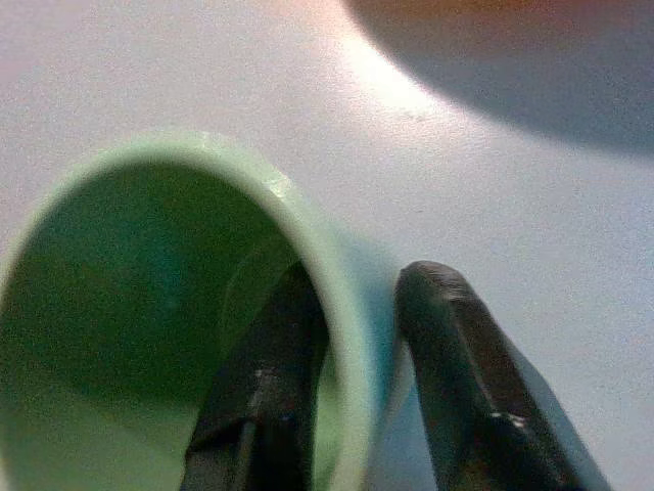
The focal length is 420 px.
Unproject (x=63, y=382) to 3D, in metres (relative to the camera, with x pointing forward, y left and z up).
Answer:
(0.094, 0.061, -0.030)

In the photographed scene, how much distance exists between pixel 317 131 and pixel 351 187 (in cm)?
2.9

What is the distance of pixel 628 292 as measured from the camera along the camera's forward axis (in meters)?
0.120

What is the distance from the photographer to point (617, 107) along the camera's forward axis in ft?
0.421

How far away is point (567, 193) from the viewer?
13.0 centimetres

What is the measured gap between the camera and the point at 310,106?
0.168 metres

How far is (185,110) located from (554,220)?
0.163m

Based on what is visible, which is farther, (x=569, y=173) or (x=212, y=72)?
(x=212, y=72)

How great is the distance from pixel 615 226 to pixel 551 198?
19 millimetres

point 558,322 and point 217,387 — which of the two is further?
point 558,322

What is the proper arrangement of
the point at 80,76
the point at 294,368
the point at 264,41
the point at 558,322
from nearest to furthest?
the point at 294,368
the point at 558,322
the point at 264,41
the point at 80,76

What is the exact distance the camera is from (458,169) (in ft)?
0.469

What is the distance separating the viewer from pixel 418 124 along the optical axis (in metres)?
0.150

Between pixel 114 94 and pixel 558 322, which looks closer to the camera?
pixel 558 322

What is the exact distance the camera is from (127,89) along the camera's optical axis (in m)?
0.213

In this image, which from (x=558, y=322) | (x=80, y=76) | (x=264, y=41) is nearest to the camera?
(x=558, y=322)

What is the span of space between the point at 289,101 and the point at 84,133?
0.411 feet

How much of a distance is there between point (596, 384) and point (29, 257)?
0.485ft

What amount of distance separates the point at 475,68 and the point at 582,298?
0.085 metres

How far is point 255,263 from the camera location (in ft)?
0.469

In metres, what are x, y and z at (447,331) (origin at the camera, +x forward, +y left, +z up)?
(0.068, -0.019, -0.014)

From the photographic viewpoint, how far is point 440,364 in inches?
2.61

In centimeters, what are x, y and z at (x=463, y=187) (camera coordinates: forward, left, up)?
(14.1, -4.5, 2.0)
